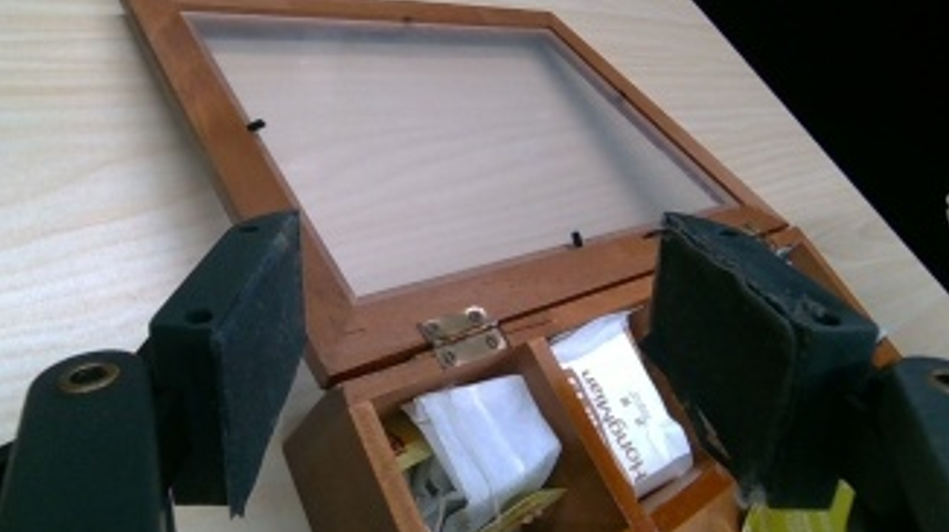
[request] Suppose a person claims the lid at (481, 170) is farther from the lens than the hinge. Is that person wrong or right?
[reply] Right
[request] Pulled directly away from the camera, would the hinge lead the way ahead of the lid?
[reply] No
